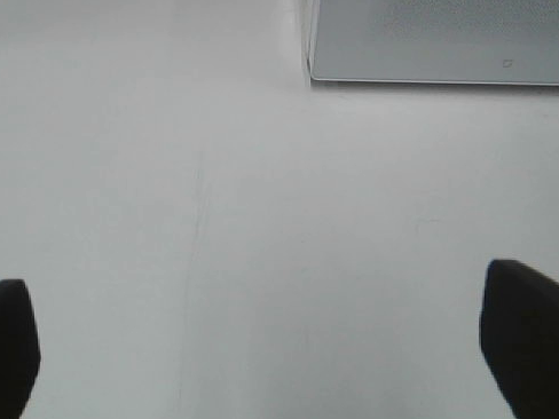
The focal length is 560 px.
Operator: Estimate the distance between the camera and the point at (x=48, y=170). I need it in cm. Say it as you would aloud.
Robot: Forty-seven centimetres.
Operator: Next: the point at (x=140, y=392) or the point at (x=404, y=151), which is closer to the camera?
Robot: The point at (x=140, y=392).
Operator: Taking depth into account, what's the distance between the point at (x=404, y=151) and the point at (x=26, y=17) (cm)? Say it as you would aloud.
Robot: Forty-two centimetres.
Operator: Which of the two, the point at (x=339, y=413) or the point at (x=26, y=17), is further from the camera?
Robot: The point at (x=26, y=17).
